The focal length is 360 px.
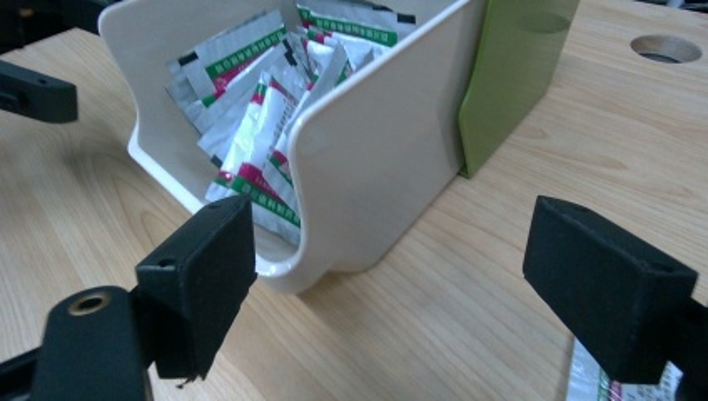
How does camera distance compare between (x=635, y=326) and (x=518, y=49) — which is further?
(x=518, y=49)

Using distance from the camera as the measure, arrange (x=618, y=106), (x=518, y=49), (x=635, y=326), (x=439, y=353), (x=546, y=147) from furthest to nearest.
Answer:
(x=618, y=106)
(x=546, y=147)
(x=518, y=49)
(x=439, y=353)
(x=635, y=326)

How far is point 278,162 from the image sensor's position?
0.162 metres

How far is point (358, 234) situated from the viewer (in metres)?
0.157

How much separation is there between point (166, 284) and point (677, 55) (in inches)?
16.98

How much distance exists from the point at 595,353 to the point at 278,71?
16.9cm

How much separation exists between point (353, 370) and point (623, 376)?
112 millimetres

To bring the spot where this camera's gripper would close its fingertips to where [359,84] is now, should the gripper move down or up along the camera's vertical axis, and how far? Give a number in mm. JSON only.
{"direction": "up", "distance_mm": 40}

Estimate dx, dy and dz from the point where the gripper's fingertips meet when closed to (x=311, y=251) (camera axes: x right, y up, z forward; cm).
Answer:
(-2.4, -1.2, 1.8)

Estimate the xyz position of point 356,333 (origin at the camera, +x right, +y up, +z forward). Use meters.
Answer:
(0.001, -0.062, 0.170)

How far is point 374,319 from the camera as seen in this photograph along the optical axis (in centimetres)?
17.3

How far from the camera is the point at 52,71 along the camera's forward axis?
383 millimetres

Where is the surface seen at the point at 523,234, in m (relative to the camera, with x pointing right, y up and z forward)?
(0.093, -0.019, 0.197)

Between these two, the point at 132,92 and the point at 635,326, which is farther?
the point at 132,92

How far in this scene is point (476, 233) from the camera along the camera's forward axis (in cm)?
20.0

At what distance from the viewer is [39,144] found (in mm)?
297

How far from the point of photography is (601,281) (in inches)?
2.83

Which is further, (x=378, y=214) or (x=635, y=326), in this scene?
(x=378, y=214)

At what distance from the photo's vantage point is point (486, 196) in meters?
0.217

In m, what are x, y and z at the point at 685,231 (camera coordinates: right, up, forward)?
(0.175, -0.017, 0.190)

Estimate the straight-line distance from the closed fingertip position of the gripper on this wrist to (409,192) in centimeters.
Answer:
7.1

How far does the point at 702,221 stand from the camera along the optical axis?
0.632 ft

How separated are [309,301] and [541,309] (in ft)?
0.364

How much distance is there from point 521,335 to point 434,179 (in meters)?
0.086

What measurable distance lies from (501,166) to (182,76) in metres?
0.193

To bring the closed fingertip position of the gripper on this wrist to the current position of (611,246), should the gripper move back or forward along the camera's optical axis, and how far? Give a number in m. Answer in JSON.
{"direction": "back", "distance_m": 0.043}

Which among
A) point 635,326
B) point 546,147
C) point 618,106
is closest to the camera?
point 635,326
